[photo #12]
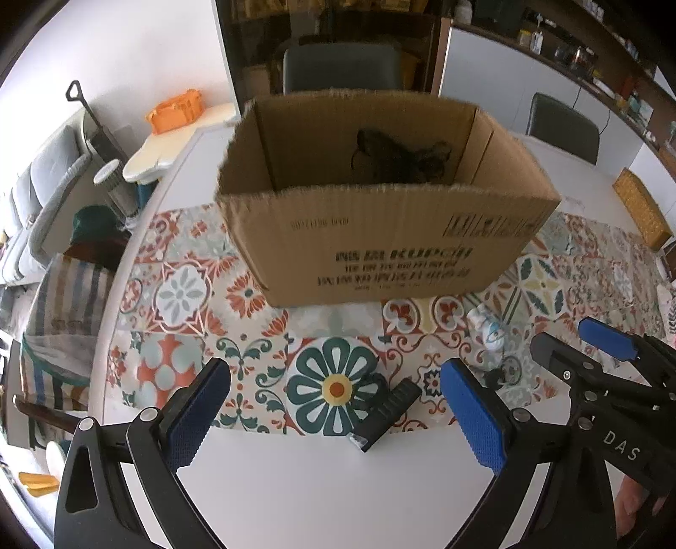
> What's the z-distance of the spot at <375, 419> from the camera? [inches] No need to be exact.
7 inches
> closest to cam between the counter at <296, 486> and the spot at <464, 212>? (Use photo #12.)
the spot at <464, 212>
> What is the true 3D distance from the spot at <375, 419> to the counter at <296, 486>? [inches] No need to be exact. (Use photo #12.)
4 inches
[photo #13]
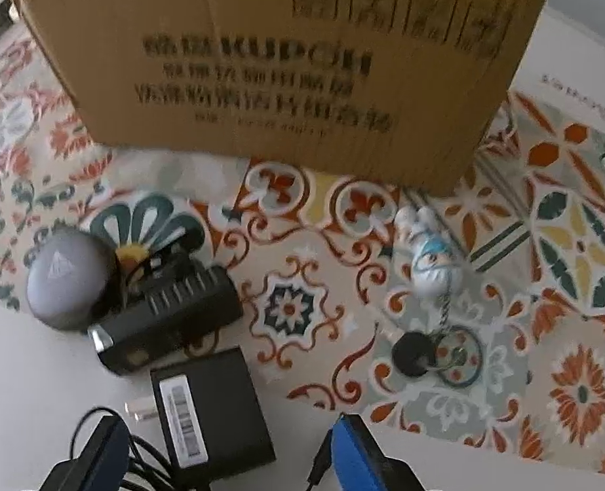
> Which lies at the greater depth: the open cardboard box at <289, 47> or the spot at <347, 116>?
the spot at <347, 116>
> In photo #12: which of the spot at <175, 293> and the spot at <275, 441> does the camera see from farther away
the spot at <175, 293>
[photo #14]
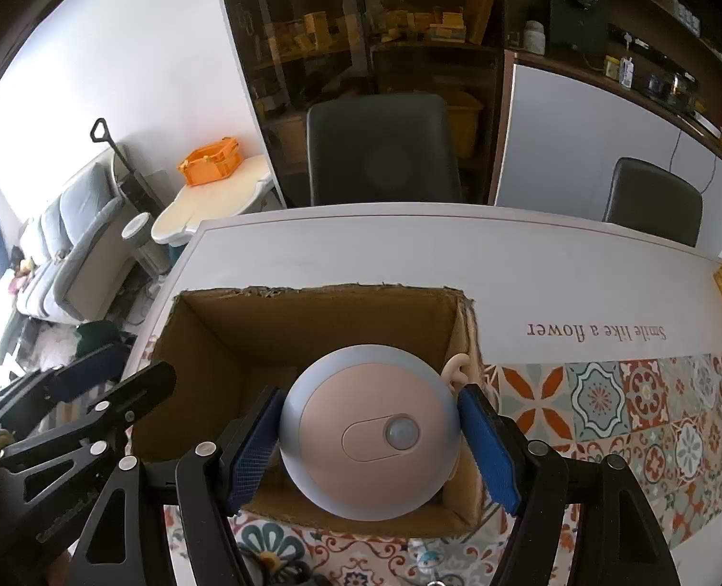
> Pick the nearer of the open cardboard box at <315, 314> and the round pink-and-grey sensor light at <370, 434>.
the round pink-and-grey sensor light
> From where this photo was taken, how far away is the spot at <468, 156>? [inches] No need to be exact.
39 inches
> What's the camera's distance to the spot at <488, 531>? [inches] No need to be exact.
8 inches
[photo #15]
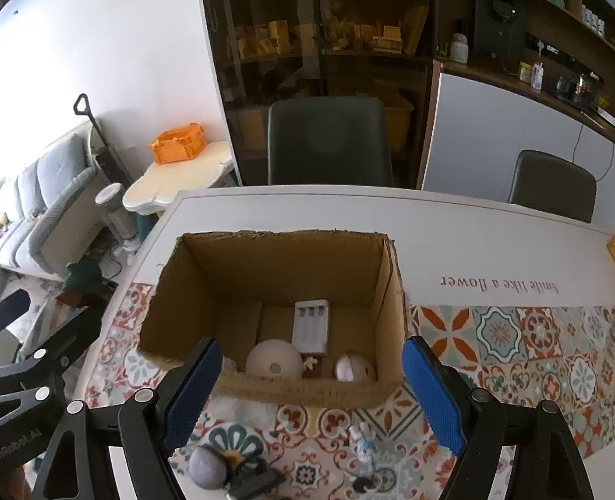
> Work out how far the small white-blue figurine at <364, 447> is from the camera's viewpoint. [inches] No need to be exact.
9 inches
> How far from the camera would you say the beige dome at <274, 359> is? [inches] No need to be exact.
12 inches
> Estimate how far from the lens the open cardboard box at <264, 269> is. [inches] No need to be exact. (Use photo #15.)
13 inches
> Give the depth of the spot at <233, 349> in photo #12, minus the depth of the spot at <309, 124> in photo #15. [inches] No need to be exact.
-22 inches
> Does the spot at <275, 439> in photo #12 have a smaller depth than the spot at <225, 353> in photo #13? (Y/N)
N
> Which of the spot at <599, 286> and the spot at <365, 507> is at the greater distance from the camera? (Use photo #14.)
the spot at <599, 286>
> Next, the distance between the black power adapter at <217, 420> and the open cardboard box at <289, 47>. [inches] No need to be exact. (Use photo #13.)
6 inches
